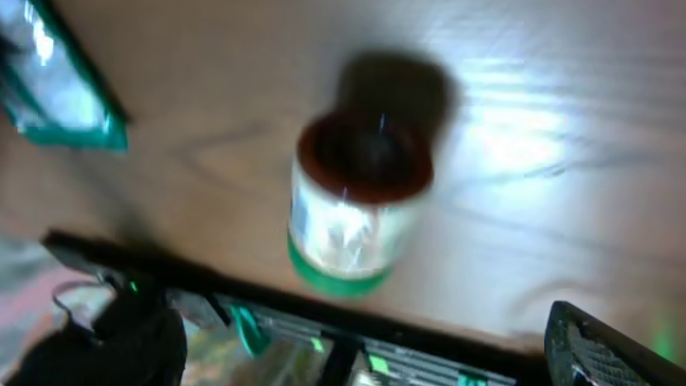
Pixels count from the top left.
Input: I want to know how far pixel (99, 362) is from the camera. A rough figure will do. Say it as you would aloud.
Output: Seven centimetres.
Input: I want to know how far pixel (277, 105) is from the camera. A rough figure will do. Say it as you would aloud.
Output: Twenty-four centimetres.
Input: I want to know how far pixel (167, 376) is from the camera. A rough figure will do. Say it as you would aloud.
Output: Nine centimetres.
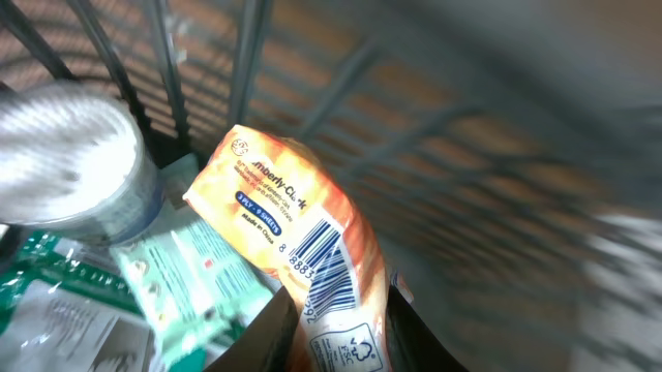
Input: I want to know how far pixel (202, 166) is from the camera. A rough figure will do. Say it as you would aloud.
Output: Twenty-eight centimetres.
Input: I want to know how far pixel (304, 171) is from the camera. A rough figure will do. Say it as you would aloud.
Output: Eight centimetres.
Input: I want to know how far the grey round-topped container near (67, 164) is from the camera. A rough figure will do. Say it as you would aloud.
Output: Seventeen centimetres.
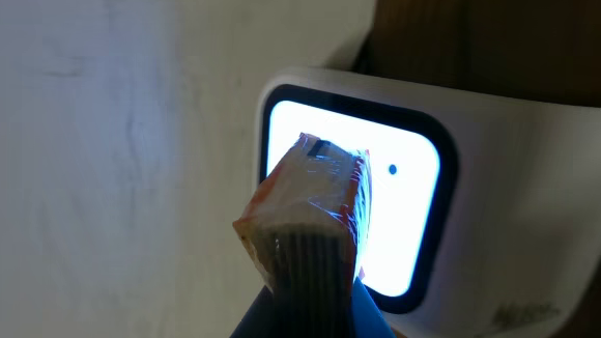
Input: I want to know how far the small crinkled packet near (310, 208) is from the camera. A rough figure will do. Say it as you would aloud.
Output: Seven centimetres.
Input: I want to know how far the scanner near (417, 212) is from the camera. A rough figure will do. Say it as you would aloud.
Output: Ten centimetres.
Input: I want to know how far pixel (209, 294) is from the camera. A rough figure will do. Say it as you would aloud.
Output: Twenty-four centimetres.
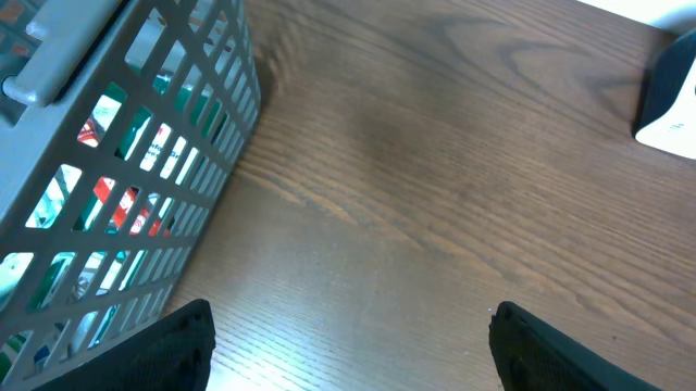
Input: I want to know how far pixel (487, 75) is from the camera. A rough figure will do. Say it as you would aloud.
Output: Forty-one centimetres.
Input: I want to know how far pixel (20, 365) is from the camera. A rough figure will do. Say it as you would aloud.
Output: Sixteen centimetres.
Input: I want to know how far pixel (231, 19) is from the camera. A rough figure will do. Say it as you would aloud.
Output: Twenty-one centimetres.
